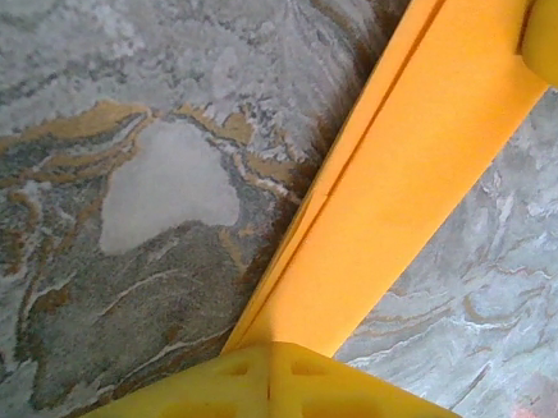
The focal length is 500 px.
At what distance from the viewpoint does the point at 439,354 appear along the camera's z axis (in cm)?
14.8

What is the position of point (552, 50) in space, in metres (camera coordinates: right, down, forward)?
(0.055, -0.032, 0.101)

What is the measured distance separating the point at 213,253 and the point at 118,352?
2.0 centimetres

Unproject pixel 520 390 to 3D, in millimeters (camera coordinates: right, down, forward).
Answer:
(102, 77, 220)

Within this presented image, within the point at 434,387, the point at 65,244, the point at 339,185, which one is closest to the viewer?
the point at 65,244

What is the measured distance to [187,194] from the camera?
6.9 cm

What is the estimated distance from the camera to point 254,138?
73 mm

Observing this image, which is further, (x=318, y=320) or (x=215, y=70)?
(x=318, y=320)

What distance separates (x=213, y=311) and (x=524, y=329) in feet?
0.495

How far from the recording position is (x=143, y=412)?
0.067 metres

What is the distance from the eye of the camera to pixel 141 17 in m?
0.055

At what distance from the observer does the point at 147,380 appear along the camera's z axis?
7.8cm

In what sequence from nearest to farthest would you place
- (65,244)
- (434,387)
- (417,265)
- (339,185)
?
(65,244) → (339,185) → (417,265) → (434,387)

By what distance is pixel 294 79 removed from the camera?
7.3 centimetres

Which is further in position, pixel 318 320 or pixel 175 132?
pixel 318 320

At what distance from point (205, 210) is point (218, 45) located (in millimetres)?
23

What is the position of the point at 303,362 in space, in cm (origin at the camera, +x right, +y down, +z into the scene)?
(0.4, 2.5, 8.2)

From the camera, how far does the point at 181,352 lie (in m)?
0.080

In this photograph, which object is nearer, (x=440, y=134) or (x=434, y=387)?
(x=440, y=134)

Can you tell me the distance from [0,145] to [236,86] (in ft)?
0.099

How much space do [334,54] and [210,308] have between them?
0.146ft

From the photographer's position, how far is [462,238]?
0.129m
